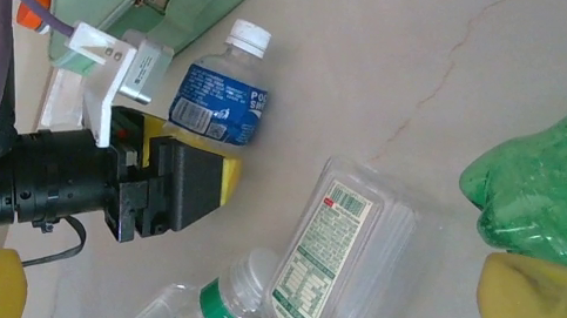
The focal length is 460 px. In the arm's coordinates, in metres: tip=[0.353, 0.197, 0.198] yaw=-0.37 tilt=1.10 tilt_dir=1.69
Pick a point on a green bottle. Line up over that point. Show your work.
Green bottle: pixel (553, 191)
Going straight down, the gripper lands at: (514, 304)
Error right in the image ≈ 0.037 m
Error up in the image ≈ 0.036 m
Image right, in the arm's axes = (cos(yaw), sin(yaw)) = (cos(-0.37), sin(-0.37)) = (0.932, -0.362)
Image up, in the arm's axes = (-sin(yaw), cos(yaw)) = (0.362, 0.932)
Move = error right × image right + error up × image up = 0.037 × (0.932, -0.362) + 0.036 × (0.362, 0.932) = (0.048, 0.020) m
Target = tip + move = (0.353, 0.197) + (0.048, 0.020) = (0.401, 0.217) m
Distance to move = √(0.048² + 0.020²) = 0.052 m
Lined up already (within 0.02 m)? 0.052 ≥ 0.02, so no
